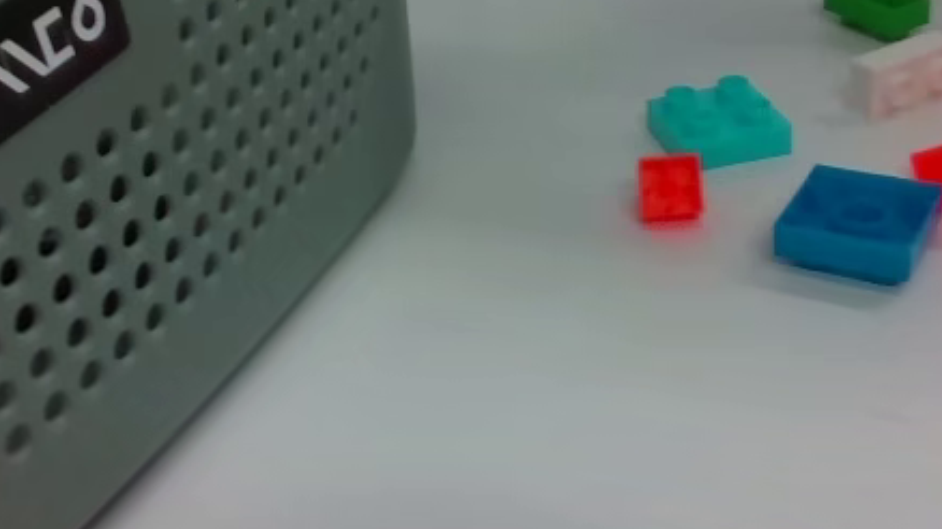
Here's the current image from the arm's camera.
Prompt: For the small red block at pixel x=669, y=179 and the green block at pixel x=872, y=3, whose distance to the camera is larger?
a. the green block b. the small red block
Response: a.

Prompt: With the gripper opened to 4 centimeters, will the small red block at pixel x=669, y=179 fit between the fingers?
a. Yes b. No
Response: a.

